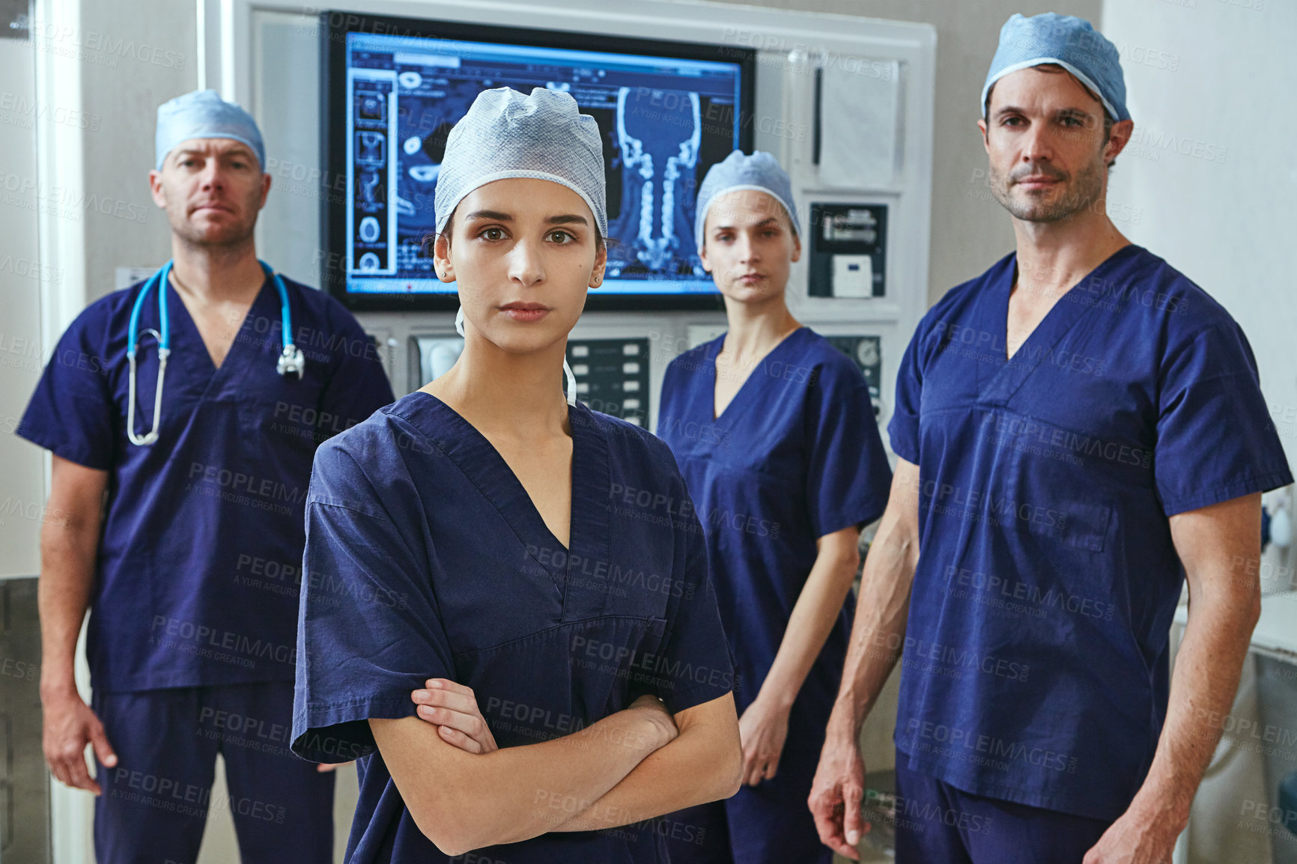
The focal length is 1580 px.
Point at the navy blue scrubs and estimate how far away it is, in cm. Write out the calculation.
Position in the image: (496, 606)
Endpoints: (301, 621), (710, 591)
Size in the image = sqrt((710 - 301)^2 + (621 - 591)^2) = 410 px
Actual size: about 44.1 cm
Depth = focal length * actual size / size in the image = 1580 * 44.1 / 410 = 169.9 cm
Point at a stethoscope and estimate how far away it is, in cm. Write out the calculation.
Position in the image: (165, 347)
Endpoints: (130, 371), (288, 311)
Size in the image = sqrt((288 - 130)^2 + (371 - 311)^2) = 169 px
Actual size: about 27.5 cm
Depth = focal length * actual size / size in the image = 1580 * 27.5 / 169 = 257.1 cm
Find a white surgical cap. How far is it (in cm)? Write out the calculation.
Position in the image: (523, 150)
Endpoints: (446, 150), (602, 147)
Size in the image = sqrt((602 - 446)^2 + (150 - 147)^2) = 156 px
Actual size: about 17.0 cm
Depth = focal length * actual size / size in the image = 1580 * 17.0 / 156 = 172.2 cm
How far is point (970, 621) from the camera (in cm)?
221.6
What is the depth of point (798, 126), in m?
3.358
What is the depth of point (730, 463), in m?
2.567
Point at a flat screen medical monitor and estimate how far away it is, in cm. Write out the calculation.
Position in the image: (439, 91)
Endpoints: (326, 150), (749, 145)
Size in the image = sqrt((749 - 326)^2 + (150 - 145)^2) = 423 px
Actual size: about 81.8 cm
Depth = focal length * actual size / size in the image = 1580 * 81.8 / 423 = 305.5 cm
